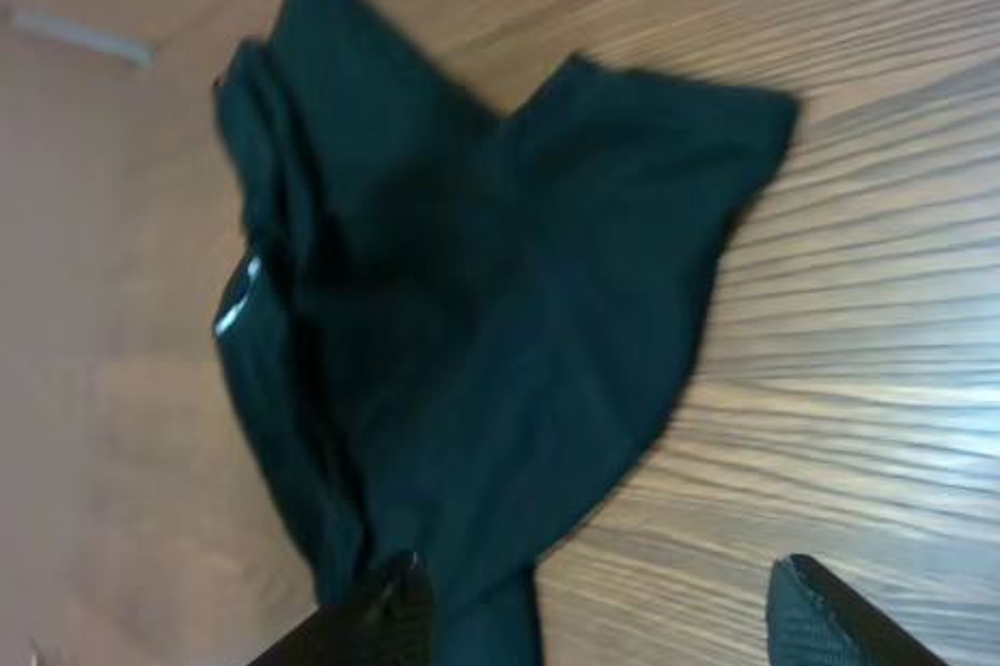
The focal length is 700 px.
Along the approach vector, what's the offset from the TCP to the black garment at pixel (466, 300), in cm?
Around 31.5 cm.
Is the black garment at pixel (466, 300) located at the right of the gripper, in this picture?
No.
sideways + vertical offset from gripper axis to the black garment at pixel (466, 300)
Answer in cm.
8.0 cm to the left and 8.4 cm down.
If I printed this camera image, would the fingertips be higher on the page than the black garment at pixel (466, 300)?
No.
